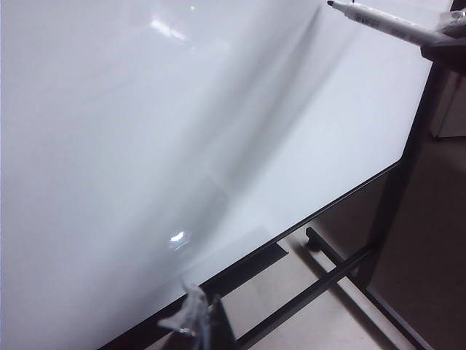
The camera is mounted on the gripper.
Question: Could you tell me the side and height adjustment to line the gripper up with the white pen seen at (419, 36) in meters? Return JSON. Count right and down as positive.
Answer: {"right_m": 0.162, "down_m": -0.046}

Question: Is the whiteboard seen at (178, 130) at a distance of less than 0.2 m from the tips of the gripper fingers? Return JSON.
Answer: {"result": false}

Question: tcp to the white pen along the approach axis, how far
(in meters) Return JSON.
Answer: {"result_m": 0.244}

